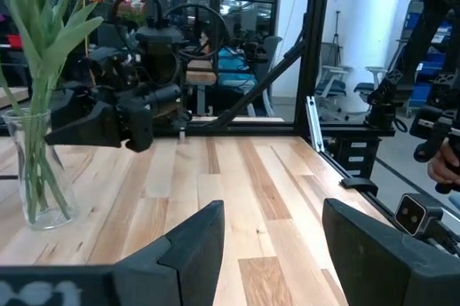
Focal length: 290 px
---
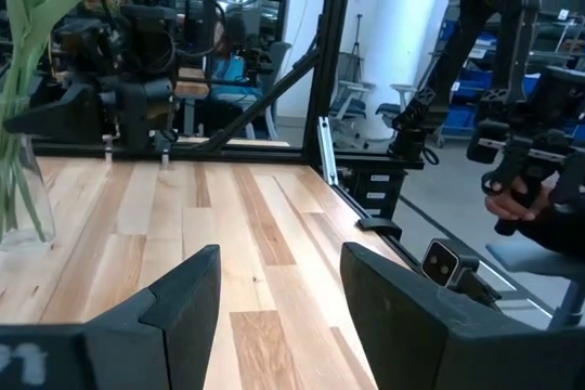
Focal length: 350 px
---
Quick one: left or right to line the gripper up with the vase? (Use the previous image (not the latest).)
left
